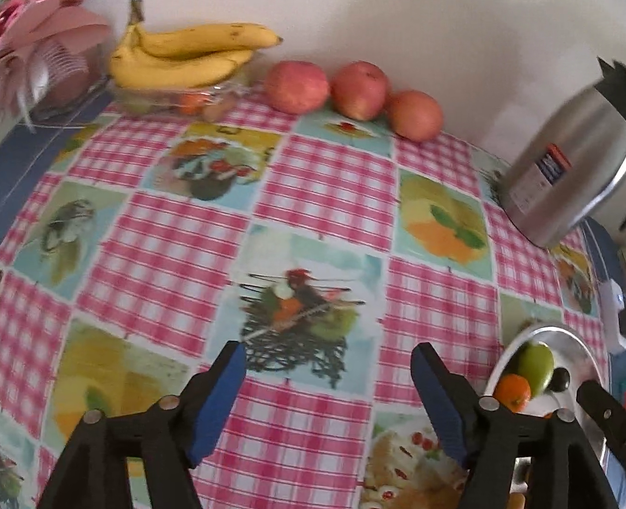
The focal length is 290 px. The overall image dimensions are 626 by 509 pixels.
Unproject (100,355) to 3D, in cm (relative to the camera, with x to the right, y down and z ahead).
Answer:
(-16.0, 7.2, 16.1)

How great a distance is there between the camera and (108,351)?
6.47 inches

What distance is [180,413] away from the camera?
2.64 inches

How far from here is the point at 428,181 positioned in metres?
0.301

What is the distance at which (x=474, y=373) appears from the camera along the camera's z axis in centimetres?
20.0

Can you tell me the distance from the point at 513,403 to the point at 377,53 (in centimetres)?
41.9

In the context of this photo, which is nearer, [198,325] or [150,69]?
[198,325]

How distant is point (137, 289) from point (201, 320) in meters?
0.061

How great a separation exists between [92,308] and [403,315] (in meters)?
0.252

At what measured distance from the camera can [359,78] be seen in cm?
29.8

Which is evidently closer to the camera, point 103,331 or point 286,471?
point 286,471

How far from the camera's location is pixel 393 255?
24.3 centimetres

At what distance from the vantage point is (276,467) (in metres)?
0.148

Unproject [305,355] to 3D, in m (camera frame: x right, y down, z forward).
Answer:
(-0.006, 0.070, 0.191)

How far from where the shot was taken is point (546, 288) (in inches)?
10.15

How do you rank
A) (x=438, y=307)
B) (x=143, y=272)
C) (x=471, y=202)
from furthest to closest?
1. (x=471, y=202)
2. (x=438, y=307)
3. (x=143, y=272)

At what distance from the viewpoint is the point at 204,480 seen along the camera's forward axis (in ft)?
0.442

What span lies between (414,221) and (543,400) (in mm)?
233

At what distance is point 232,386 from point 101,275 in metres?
0.180

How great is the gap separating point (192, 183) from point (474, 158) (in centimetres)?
37.2

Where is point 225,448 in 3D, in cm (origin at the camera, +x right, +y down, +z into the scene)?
(-5.9, 12.5, 15.0)

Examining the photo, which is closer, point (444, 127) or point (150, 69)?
point (150, 69)

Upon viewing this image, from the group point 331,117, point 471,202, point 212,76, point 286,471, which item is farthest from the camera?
point 331,117
